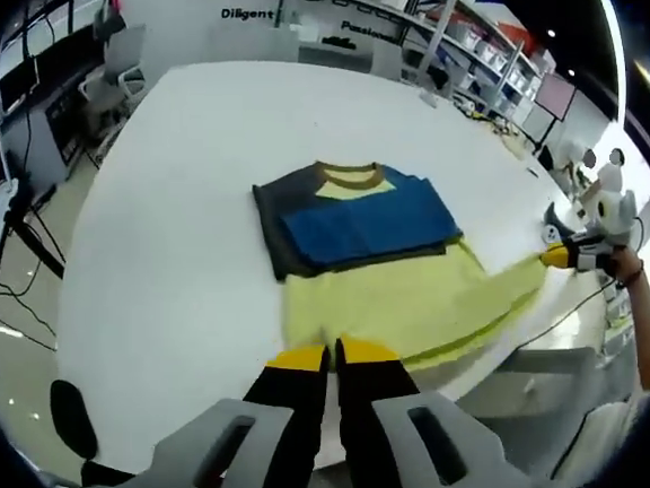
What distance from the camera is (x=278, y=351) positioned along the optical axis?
23.3 cm

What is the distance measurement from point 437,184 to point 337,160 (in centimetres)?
23.5

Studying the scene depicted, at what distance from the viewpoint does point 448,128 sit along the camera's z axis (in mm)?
772

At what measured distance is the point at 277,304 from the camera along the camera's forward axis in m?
0.262

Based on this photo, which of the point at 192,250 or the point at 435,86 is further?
the point at 435,86

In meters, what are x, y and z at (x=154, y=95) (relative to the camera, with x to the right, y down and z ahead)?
(-0.509, -0.437, 0.472)

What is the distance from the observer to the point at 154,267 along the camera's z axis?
242 millimetres

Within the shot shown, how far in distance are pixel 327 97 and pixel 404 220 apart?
0.484 metres

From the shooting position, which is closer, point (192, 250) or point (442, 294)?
point (192, 250)

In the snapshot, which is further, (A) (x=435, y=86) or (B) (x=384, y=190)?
(A) (x=435, y=86)

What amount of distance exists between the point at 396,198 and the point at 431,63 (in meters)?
3.147

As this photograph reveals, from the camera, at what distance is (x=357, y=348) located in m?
0.099

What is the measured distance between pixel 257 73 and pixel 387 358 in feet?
2.919

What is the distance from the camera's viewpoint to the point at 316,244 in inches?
12.26

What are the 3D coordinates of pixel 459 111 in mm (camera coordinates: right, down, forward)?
(786, -751, 1064)

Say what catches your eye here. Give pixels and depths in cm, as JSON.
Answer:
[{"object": "white table", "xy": [177, 246], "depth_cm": 26.6}]

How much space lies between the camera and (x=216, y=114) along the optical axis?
0.451 meters

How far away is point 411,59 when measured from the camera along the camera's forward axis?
2234 millimetres
